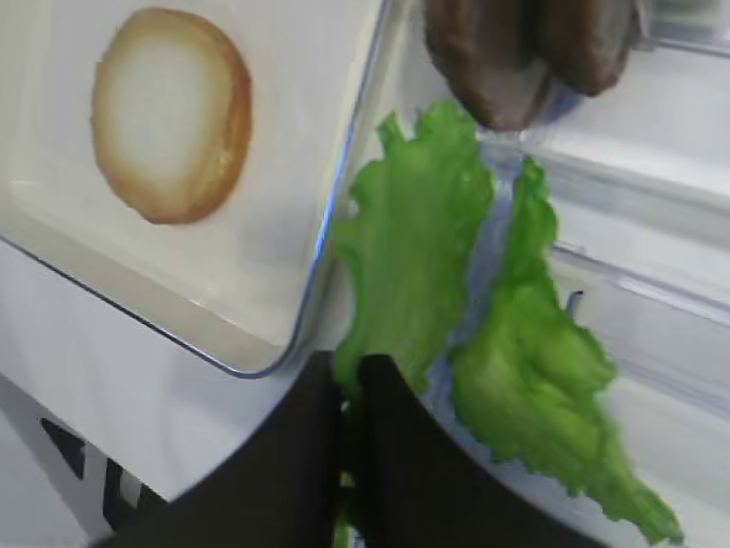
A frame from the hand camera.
[request] I'm trying to tell which is farther from the camera, the point at <311, 350> or the lettuce at <411, 248>.
[reply] The point at <311, 350>.
[request] How far is the point at <171, 292> from me, looking through this camera?
[reply] ~0.305 m.
[request] Distance from camera to the point at <158, 134>: does it exceed 0.2 m? (yes/no)
[reply] Yes.
[request] When you look at this photo, can you tell me which of the two, the point at <657, 478> or the point at <277, 380>, is positioned farther away from the camera that took it?
[reply] The point at <277, 380>.
[request] In three-dimensional space, how far apart are the point at <171, 292> and the lettuce at <411, 248>?
[reply] ~0.196 m.
[request] Can you see whether the point at <279, 382> or the point at <708, 543> is farther from the camera?
[reply] The point at <279, 382>.
[request] dist the point at <657, 478> to the point at <311, 350>?
[reply] ~0.141 m.
[request] Determine the distance from the point at <158, 134> to the point at <708, 543>.
[reply] ~0.267 m.
